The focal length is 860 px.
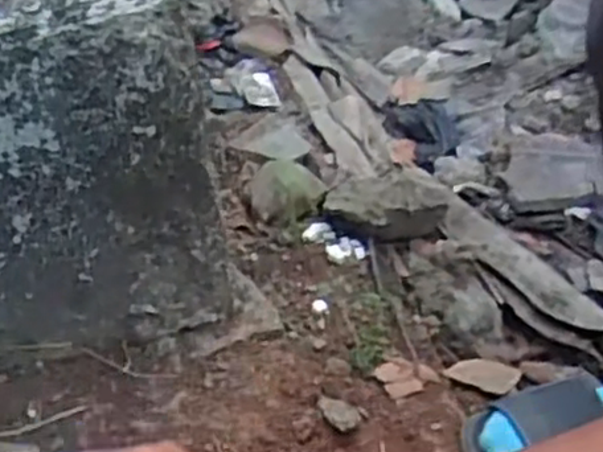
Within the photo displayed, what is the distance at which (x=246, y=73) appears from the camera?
118.9cm

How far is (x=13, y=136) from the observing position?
24.69 inches

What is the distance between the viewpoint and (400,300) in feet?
2.81

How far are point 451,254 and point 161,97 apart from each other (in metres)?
0.39

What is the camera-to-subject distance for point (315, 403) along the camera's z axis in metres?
0.73

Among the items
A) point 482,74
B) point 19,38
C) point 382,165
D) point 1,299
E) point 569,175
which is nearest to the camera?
point 19,38

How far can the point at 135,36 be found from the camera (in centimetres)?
61.1

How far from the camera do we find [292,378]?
0.76m

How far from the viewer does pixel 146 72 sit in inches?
24.47

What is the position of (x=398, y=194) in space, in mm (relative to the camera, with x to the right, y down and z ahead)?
(101, -33, 910)

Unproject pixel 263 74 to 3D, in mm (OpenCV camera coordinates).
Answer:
(-53, -212, 1196)

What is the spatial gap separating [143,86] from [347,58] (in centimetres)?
72.9

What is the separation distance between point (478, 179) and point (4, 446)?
2.067 ft

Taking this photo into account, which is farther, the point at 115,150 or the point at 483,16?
the point at 483,16

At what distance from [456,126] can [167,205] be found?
582mm

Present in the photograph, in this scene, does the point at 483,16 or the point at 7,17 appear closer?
the point at 7,17

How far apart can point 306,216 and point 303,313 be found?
138mm

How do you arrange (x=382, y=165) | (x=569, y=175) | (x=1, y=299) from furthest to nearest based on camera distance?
(x=382, y=165), (x=569, y=175), (x=1, y=299)

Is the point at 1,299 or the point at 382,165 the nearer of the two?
the point at 1,299

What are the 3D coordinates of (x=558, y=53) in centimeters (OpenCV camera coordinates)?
(37.5, -25.3, 128.1)

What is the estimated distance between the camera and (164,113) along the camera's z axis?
25.31 inches

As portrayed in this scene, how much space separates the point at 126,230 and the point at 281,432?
207 mm

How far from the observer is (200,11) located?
1381 mm
